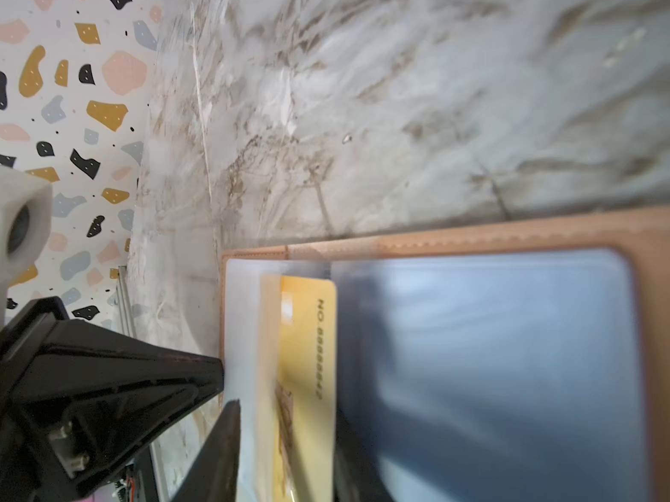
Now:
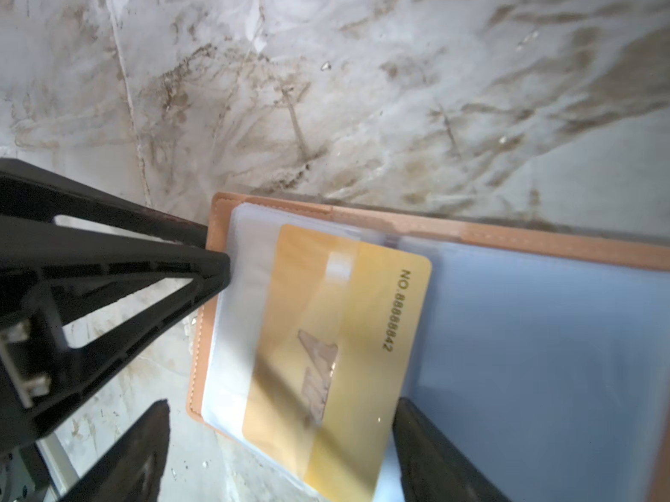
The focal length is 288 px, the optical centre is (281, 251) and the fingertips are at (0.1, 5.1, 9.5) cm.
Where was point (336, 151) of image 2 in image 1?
[361, 233]
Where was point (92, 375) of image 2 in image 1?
[117, 456]
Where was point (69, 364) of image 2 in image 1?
[103, 448]
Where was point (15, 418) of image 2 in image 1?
[65, 484]
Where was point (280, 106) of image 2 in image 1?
[308, 185]
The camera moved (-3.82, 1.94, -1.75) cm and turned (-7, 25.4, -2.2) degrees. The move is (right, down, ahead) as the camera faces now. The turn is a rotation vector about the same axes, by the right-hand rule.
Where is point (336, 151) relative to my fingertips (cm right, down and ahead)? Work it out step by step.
In image 1: (361, 233)
Lens distortion: small
Without the rotation = (361, 233) rotated by (7, -25.4, 2.2) degrees = (232, 198)
Disparity in x = 232 − 336 = -104 px
Pixels from centre = 232 − 281 = -49 px
Depth = (focal length × move right − pixels from centre × move ahead) / disparity = (288 × (-3.82) − (-49) × (-1.75)) / (-104) = (-1100.16 − 85.75) / (-104) = -1185.91 / (-104) = 11.4 cm
Right of the camera ≈ 2.2 cm
Down from the camera ≈ -3.7 cm
From the fingertips = (right, down, depth) − fingertips = (2.2, -3.7, 11.4) − (0.1, 5.1, 9.5) = (2.1, -8.8, 1.9) cm
Between the fingers? no
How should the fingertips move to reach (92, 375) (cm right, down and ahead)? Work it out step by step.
In image 1: (117, 456)
Lens distortion: small
Without the rotation = (117, 456) rotated by (7, -25.4, 2.2) degrees = (-108, 478)
Disparity in x = -108 − 92 = -200 px
Pixels from centre = -108 − 281 = -389 px
Depth = (focal length × move right − pixels from centre × move ahead) / disparity = (288 × (-3.82) − (-389) × (-1.75)) / (-200) = (-1100.16 − 680.75) / (-200) = -1780.91 / (-200) = 8.9 cm
Right of the camera ≈ -5.9 cm
Down from the camera ≈ 3.6 cm
From the fingertips = (right, down, depth) − fingertips = (-5.9, 3.6, 8.9) − (0.1, 5.1, 9.5) = (-6.0, -1.5, -0.6) cm
Between the fingers? no
